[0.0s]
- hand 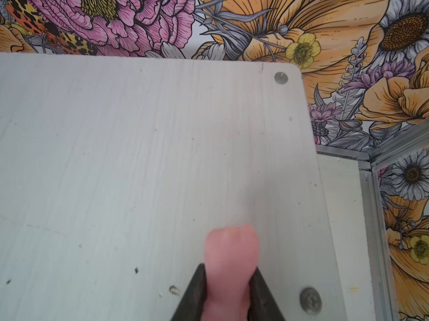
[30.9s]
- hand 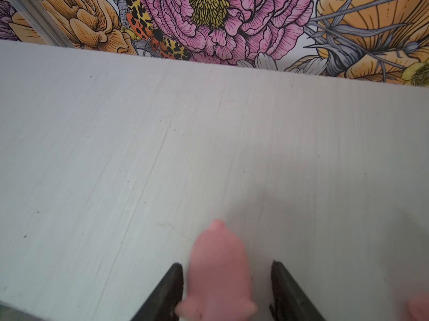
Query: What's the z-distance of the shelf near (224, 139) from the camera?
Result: Seen from the camera, the shelf near (224, 139) lies at a depth of 5.3 in.
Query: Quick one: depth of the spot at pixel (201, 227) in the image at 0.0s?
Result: From the lens, the spot at pixel (201, 227) in the image at 0.0s is about 4.5 in away.
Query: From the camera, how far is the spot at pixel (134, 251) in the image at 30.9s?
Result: Looking through the camera, the spot at pixel (134, 251) in the image at 30.9s is about 4.3 in away.
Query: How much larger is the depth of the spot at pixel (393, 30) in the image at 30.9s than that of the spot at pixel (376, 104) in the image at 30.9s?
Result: Along the optical axis, the spot at pixel (393, 30) in the image at 30.9s lies beyond the spot at pixel (376, 104) in the image at 30.9s by 4.4 in.
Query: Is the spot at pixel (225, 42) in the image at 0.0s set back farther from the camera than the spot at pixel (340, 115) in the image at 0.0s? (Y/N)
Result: N
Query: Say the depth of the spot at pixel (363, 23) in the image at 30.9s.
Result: Seen from the camera, the spot at pixel (363, 23) in the image at 30.9s lies at a depth of 10.0 in.
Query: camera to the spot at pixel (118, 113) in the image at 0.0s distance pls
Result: From where the picture was taken, the spot at pixel (118, 113) in the image at 0.0s is about 6.0 in away.
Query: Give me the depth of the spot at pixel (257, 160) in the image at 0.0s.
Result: The range from the camera to the spot at pixel (257, 160) in the image at 0.0s is 5.2 in.
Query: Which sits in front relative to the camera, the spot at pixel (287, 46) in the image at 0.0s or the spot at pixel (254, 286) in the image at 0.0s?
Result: Between the spot at pixel (287, 46) in the image at 0.0s and the spot at pixel (254, 286) in the image at 0.0s, the lens is nearest to the spot at pixel (254, 286) in the image at 0.0s.
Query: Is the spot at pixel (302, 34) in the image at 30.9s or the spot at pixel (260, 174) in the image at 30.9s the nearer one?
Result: Between the spot at pixel (302, 34) in the image at 30.9s and the spot at pixel (260, 174) in the image at 30.9s, the lens is nearest to the spot at pixel (260, 174) in the image at 30.9s.
